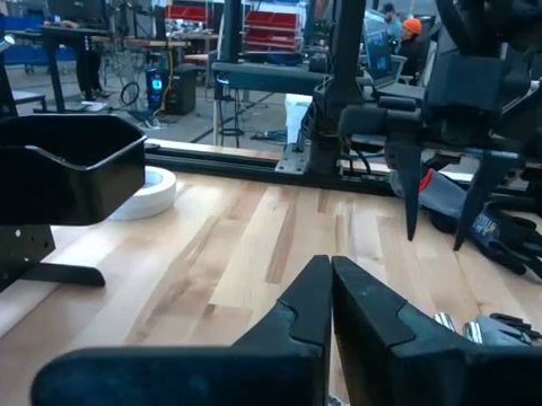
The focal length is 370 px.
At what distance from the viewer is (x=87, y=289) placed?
359mm

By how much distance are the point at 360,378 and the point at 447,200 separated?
511mm

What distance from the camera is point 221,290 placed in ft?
1.199

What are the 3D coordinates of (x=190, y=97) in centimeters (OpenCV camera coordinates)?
(-105.8, -140.0, 494.5)

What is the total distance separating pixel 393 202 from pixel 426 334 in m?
0.558

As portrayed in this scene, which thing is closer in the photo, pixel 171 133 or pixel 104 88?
pixel 171 133

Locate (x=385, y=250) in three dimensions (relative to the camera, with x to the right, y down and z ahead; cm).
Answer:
(14.4, 6.0, 44.7)

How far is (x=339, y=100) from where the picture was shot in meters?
0.552

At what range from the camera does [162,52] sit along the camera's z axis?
465.4 centimetres

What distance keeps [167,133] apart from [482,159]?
4.075m

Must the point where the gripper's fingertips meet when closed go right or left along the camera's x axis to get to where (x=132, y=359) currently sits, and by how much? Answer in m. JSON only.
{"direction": "left", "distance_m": 0.031}

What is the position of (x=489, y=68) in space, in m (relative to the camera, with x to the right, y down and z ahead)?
(0.142, -0.088, 0.226)

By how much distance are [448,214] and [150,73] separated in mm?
4761

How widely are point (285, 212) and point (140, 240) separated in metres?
0.199

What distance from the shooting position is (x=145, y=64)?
15.309 ft

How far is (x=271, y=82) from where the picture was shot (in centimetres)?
106.3

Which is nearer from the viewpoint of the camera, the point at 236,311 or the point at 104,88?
the point at 236,311

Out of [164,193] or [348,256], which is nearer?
[348,256]

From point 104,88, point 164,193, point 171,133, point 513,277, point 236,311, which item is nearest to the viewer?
point 236,311

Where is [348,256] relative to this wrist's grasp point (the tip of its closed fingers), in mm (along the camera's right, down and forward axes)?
(75, 44, 324)

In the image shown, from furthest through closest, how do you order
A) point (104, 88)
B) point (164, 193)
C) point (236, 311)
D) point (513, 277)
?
point (104, 88), point (164, 193), point (513, 277), point (236, 311)

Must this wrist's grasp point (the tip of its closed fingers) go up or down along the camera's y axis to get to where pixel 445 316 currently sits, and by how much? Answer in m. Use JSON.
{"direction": "down", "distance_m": 0.084}

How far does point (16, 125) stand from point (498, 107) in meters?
0.356

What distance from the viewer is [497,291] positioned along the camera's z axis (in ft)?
1.236

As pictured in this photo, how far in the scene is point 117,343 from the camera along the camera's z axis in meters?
0.298

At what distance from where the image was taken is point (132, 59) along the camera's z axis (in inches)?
183.04

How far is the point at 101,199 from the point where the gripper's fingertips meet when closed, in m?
0.182
